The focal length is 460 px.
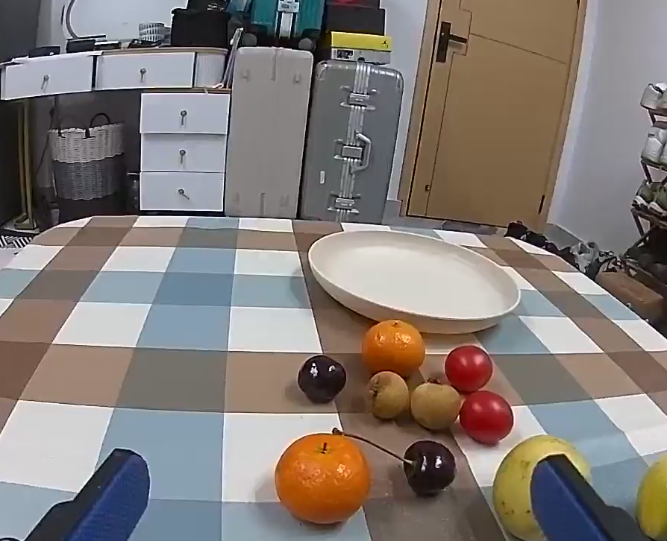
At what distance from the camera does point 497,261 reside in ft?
1.797

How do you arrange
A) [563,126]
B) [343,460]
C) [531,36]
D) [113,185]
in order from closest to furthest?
[343,460]
[113,185]
[531,36]
[563,126]

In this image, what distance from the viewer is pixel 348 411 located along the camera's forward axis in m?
0.259

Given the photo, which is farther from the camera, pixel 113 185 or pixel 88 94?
pixel 88 94

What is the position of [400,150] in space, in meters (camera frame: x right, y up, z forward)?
(0.339, 0.620, 2.291)

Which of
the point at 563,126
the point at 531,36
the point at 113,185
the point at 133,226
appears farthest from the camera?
the point at 563,126

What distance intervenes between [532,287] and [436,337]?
198 millimetres

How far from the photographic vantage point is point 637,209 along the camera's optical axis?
5.091 ft

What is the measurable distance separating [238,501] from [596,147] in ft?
8.497

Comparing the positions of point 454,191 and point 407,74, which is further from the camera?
point 454,191

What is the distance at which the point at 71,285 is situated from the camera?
1.181 ft

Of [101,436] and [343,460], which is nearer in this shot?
[343,460]

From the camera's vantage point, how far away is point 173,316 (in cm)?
33.3

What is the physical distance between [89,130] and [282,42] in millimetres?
813

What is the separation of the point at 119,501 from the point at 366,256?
0.403 meters

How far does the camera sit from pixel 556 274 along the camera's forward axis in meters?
0.540

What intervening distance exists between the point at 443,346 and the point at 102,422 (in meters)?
0.245

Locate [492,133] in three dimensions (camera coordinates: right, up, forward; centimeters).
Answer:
(84.9, 76.1, 230.9)

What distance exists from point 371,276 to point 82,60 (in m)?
1.594

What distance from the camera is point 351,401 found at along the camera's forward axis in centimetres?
26.7

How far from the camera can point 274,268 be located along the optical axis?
0.440 meters

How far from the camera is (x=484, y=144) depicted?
233.3cm

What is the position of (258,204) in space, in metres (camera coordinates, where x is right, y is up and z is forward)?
(-0.297, 0.266, 1.800)
